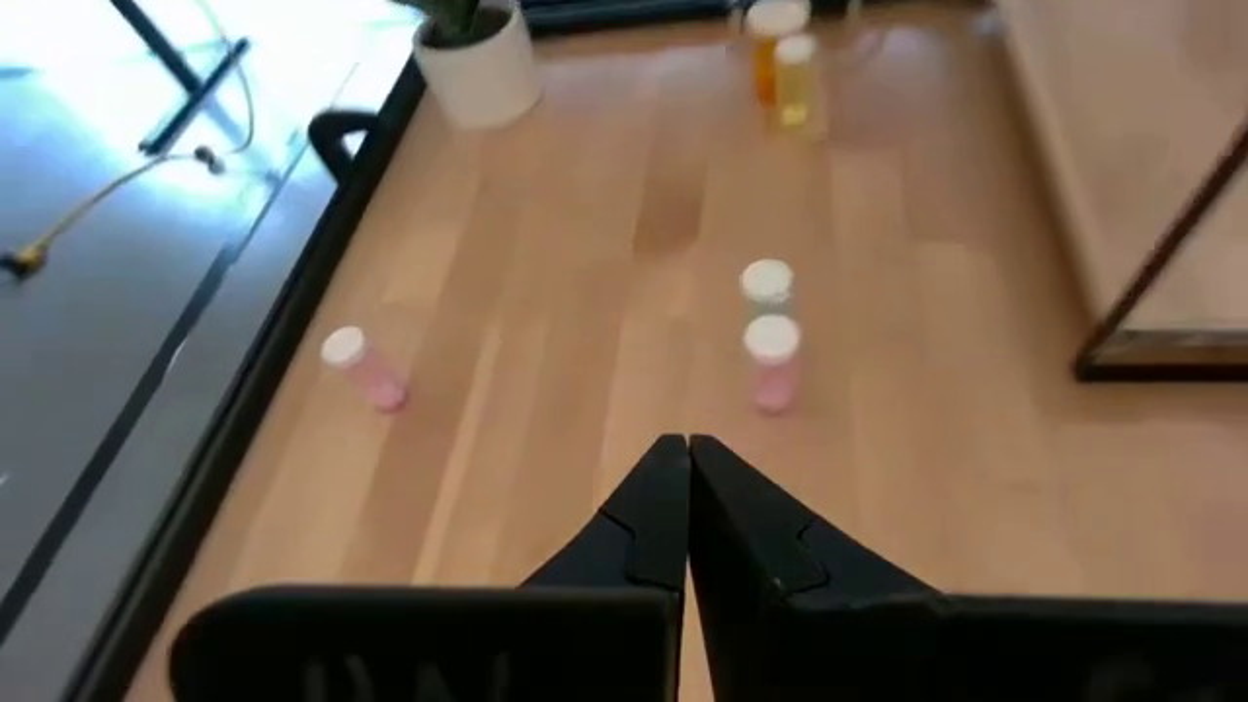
The true width of the white cap at (773,334) is one inch.
Of the pink bottle at (348,353) and the potted plant at (470,45), the lower depth value goes to the pink bottle.
From where the picture was taken, the white cap at (773,334) is about twelve inches away.
